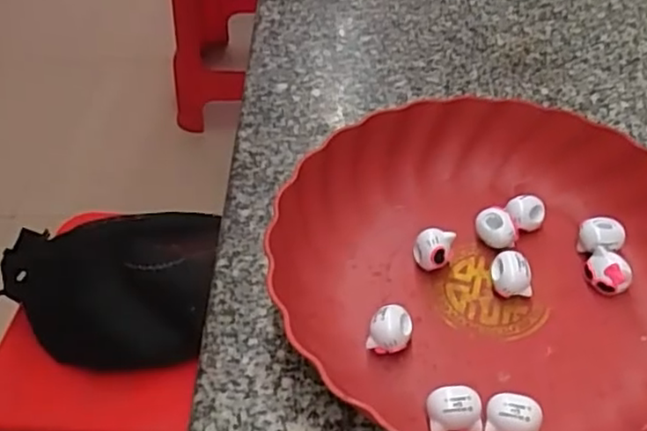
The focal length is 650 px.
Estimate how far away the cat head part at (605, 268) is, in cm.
37.0
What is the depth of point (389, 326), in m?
0.334
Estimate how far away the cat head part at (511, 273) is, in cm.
36.9
